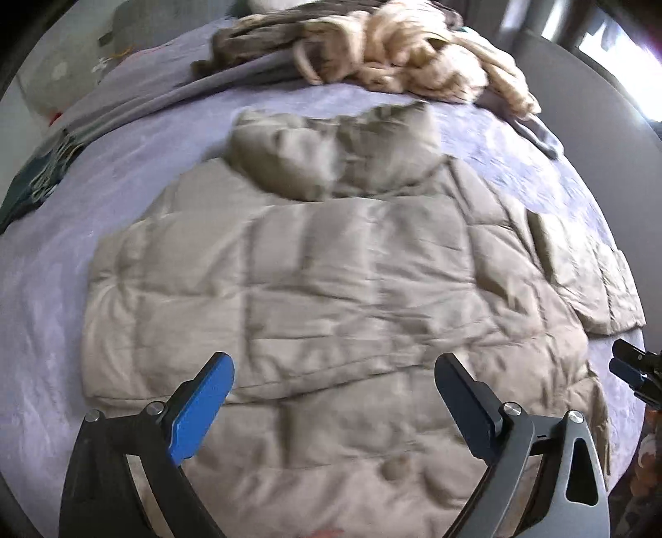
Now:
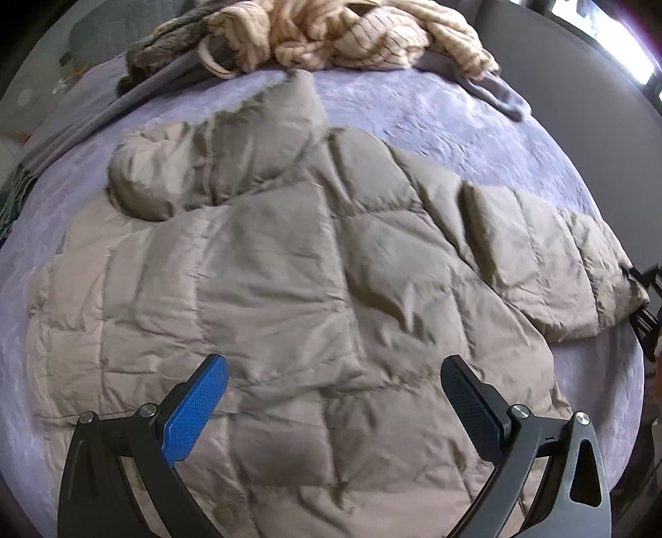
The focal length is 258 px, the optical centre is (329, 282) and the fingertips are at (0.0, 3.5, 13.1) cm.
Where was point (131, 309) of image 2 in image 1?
[300, 275]
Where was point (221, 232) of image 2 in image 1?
[384, 220]
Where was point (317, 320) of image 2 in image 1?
[467, 293]
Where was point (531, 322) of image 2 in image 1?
[574, 311]
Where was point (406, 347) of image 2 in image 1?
[512, 316]
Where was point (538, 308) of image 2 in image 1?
[577, 304]
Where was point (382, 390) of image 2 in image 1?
[503, 345]
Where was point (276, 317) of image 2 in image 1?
[436, 290]
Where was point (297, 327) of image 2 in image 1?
[453, 298]
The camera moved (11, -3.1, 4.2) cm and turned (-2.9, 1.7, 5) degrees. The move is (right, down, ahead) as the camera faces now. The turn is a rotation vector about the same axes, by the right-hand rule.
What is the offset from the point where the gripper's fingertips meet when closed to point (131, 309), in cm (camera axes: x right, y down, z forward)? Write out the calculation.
In image 1: (300, 275)
Lens distortion: too large to triangulate
Depth by eye ~ 13.7 cm
Right of the camera ~ -13.5 cm
Down from the camera ~ 1.9 cm
Offset = (right, down, depth) - fingertips = (-13.5, 1.9, 13.7) - (0.0, 3.5, 13.1) = (-13.5, -1.6, 0.6) cm
Is that point where the fingertips would close? no
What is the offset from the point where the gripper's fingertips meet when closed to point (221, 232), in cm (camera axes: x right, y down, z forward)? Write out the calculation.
In image 1: (384, 220)
Lens distortion: too large to triangulate
Depth by eye ~ 15.7 cm
Right of the camera ~ -7.2 cm
Down from the camera ~ -3.3 cm
Offset = (right, down, depth) - fingertips = (-7.2, -3.3, 15.7) - (0.0, 3.5, 13.1) = (-7.2, -6.8, 2.6) cm
Is that point where the fingertips would close? no
